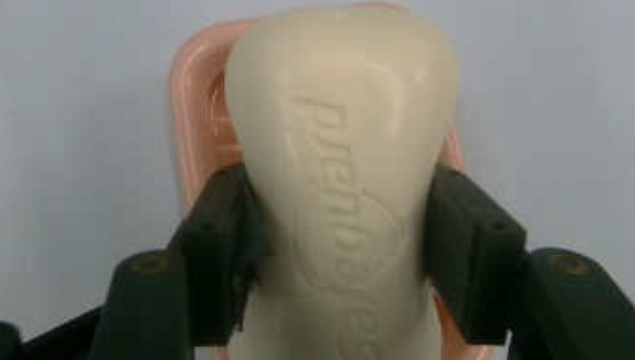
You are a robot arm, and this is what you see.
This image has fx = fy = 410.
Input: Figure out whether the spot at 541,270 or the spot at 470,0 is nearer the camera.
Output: The spot at 541,270
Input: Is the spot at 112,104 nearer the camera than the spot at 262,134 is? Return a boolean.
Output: False
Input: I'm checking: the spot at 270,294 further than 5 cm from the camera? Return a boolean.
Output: True
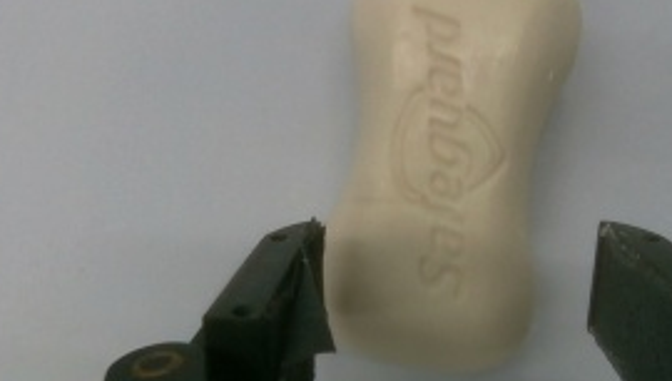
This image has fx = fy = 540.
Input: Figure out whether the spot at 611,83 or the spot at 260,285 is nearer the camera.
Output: The spot at 260,285
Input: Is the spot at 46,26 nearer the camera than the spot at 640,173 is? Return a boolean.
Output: False
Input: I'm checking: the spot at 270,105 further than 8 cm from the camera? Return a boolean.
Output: True
